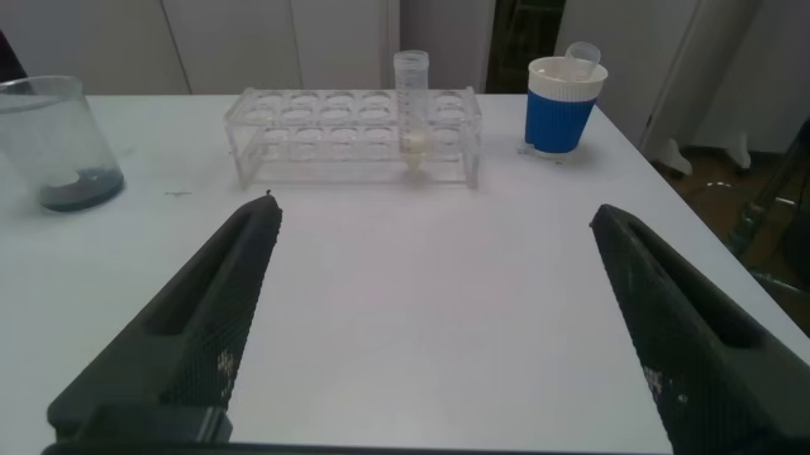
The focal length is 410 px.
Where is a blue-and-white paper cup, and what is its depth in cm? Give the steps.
Position in the image: (561, 99)
Opposite edges: (563, 153), (569, 58)
Span in the image = √((569 − 563)² + (153 − 58)²) = 95 px
True span ≈ 10.0 cm
Depth = focal length × true span / span in the image = 410 × 10.0 / 95 = 43.2 cm
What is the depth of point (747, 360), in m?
0.072
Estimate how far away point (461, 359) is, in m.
0.261
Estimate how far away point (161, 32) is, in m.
1.277
